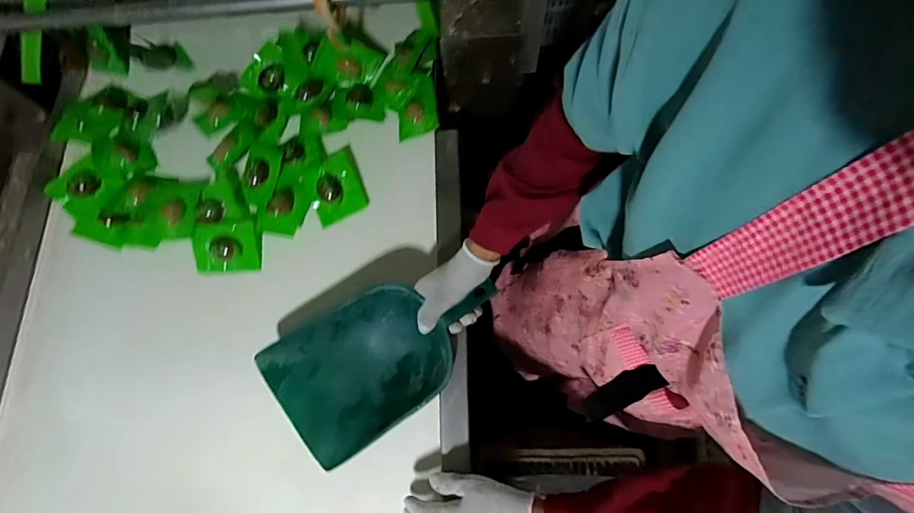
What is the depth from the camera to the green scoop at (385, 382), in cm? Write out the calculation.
Edges: (286, 416), (493, 283)
True span across the line of sight ≈ 32.2 cm
Apparent span = √((493 - 286)² + (416 - 283)²) = 246 px
Focal length ≈ 430 px
Depth = focal length · true span / apparent span = 430 · 32.2 / 246 = 56.3 cm
